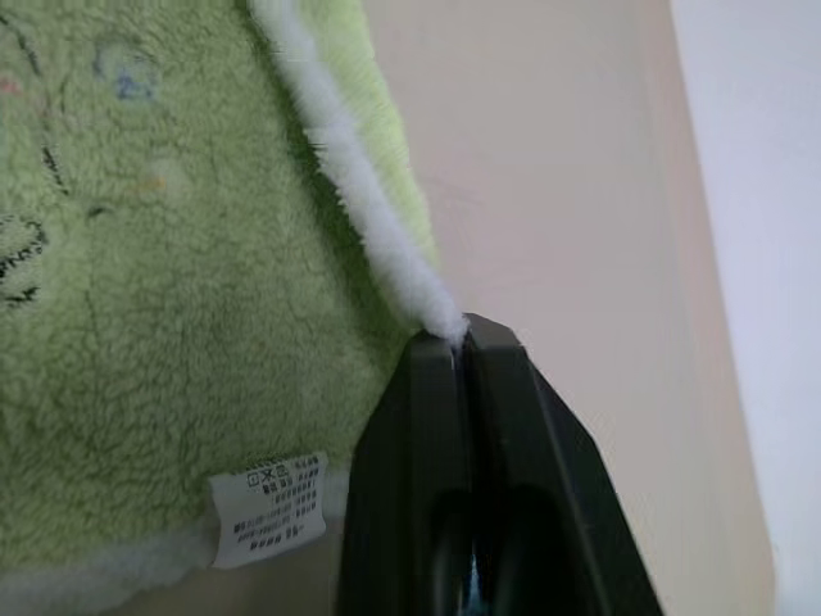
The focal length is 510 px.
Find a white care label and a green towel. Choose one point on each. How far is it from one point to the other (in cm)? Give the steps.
White care label: pixel (267, 508), depth ≈ 8.9 cm
Green towel: pixel (373, 218), depth ≈ 9.5 cm
Difference across the image ≈ 5.5 cm
Depth difference = 9.5 − 8.9 = 0.6 cm
Straight-line distance = √(difference across the image² + depth difference²) = √(5.5² + 0.6²) = 5.5 cm
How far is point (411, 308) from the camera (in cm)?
8.7
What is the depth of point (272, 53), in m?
0.094
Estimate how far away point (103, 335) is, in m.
0.075
